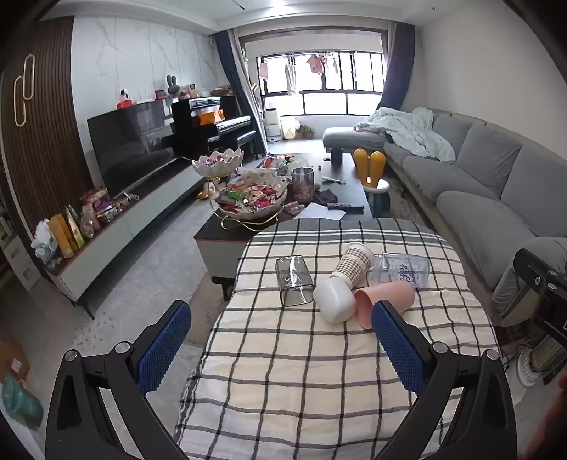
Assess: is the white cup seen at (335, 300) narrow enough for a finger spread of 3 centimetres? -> No.
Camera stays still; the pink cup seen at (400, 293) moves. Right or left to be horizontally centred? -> Left.
